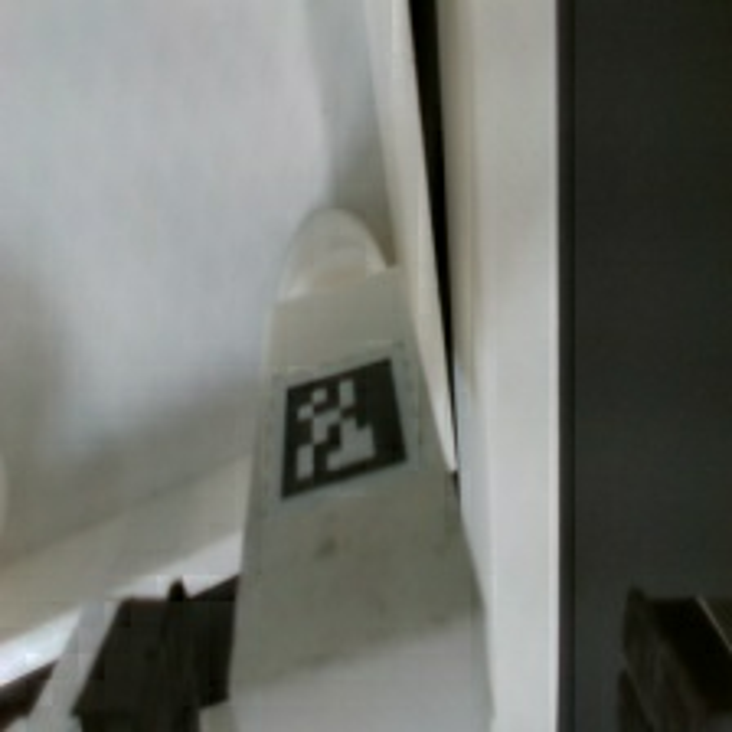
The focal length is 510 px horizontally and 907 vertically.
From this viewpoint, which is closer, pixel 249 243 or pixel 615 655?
pixel 249 243

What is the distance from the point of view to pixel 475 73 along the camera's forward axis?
0.401 ft

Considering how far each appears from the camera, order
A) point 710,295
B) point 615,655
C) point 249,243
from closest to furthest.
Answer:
point 249,243 < point 710,295 < point 615,655

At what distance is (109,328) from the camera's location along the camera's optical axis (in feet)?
0.489

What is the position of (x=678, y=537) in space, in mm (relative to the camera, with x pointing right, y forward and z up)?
(116, 195, -38)

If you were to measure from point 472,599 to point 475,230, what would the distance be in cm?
7.3

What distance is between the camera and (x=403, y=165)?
149 mm

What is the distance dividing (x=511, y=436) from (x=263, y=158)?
3.23 inches

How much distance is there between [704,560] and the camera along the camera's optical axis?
199 mm

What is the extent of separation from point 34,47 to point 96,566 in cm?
8.2

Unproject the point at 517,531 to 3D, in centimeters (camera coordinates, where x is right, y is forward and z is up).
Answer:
(4.2, 14.9, -2.8)

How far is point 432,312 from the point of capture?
14.1cm

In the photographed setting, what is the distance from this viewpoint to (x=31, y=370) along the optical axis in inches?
5.83

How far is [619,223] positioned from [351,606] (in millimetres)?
136

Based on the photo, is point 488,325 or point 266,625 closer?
point 266,625

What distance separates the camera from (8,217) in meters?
0.139

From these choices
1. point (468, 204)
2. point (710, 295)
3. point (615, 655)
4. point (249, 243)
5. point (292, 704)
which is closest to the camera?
point (292, 704)

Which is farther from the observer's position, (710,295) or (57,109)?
(710,295)

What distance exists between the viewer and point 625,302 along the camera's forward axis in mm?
173

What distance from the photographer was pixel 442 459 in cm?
8.0

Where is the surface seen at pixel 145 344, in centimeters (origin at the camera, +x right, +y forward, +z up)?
(-6.6, 15.1, 0.3)

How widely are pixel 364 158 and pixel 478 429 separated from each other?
0.179 feet

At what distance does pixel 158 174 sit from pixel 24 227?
0.036m
